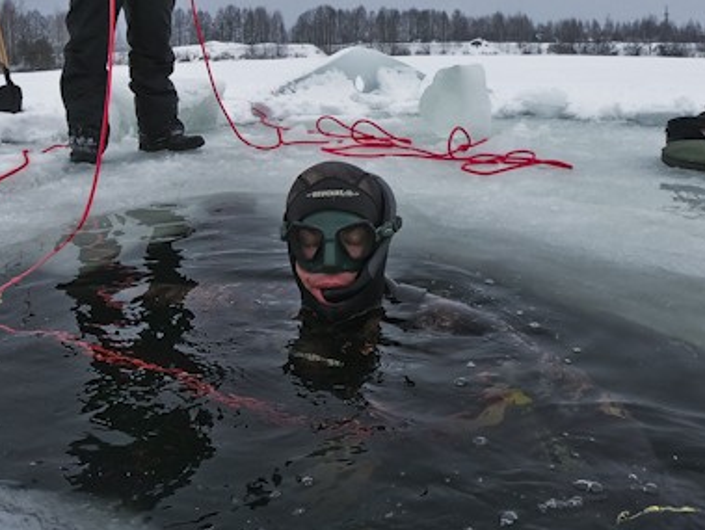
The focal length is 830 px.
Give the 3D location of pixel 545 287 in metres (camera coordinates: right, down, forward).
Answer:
(0.61, 0.07, 2.70)

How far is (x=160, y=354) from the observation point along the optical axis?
2.14 meters

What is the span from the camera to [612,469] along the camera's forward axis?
1.63m

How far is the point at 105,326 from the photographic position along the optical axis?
2.31 meters

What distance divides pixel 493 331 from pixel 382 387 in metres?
0.46

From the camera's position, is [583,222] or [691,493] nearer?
[691,493]

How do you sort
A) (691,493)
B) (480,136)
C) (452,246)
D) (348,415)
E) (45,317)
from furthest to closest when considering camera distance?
1. (480,136)
2. (452,246)
3. (45,317)
4. (348,415)
5. (691,493)

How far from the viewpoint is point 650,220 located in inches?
136

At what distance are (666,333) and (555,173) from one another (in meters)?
2.13

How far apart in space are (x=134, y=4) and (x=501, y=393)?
344 cm

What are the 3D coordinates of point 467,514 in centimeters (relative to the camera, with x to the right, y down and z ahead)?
(20, 43, 149)

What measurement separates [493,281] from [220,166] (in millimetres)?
2139

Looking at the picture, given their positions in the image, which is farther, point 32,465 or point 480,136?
point 480,136

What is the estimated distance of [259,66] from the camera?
11593 mm

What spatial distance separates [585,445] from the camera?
5.65 ft

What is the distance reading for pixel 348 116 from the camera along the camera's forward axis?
20.0 ft

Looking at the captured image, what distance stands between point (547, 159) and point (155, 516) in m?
3.75

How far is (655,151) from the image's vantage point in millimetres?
5050

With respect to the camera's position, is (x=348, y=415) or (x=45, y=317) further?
(x=45, y=317)

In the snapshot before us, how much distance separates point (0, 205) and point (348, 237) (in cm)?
204

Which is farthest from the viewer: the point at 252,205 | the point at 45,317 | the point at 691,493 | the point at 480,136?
the point at 480,136

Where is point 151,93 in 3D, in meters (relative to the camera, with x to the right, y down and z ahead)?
(-1.18, -1.00, 4.70)

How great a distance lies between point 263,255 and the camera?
302 cm
